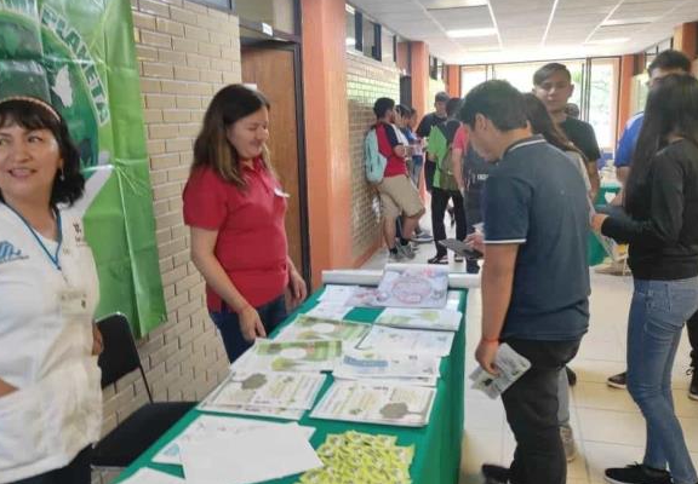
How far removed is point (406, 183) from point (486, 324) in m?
4.50

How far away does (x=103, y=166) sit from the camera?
225cm

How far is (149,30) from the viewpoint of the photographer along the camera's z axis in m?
2.67

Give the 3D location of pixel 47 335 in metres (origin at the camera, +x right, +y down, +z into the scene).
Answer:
(-0.64, 0.20, 1.28)

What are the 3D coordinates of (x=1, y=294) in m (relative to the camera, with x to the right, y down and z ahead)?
(-0.71, 0.11, 1.22)

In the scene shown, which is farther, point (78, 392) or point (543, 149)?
point (543, 149)

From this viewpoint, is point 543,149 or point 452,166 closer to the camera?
point 543,149

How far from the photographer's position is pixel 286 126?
467 centimetres

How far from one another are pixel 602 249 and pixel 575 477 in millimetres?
2174

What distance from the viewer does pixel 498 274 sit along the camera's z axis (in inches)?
67.7

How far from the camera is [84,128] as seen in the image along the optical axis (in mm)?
2155

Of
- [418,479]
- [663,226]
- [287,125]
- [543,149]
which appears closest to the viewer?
[418,479]

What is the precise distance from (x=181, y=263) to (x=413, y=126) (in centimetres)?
613

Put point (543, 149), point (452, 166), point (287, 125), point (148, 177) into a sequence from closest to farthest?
point (543, 149), point (148, 177), point (287, 125), point (452, 166)

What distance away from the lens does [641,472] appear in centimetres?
249

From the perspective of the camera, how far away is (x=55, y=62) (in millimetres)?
2004

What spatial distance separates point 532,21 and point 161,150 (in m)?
6.53

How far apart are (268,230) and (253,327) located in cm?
35

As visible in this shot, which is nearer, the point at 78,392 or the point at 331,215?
the point at 78,392

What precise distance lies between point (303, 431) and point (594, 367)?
2816mm

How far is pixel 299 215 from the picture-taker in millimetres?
4828

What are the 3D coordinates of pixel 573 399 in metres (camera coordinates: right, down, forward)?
(1.18, 0.83, 3.30)

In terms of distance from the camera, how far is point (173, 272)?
9.50 ft
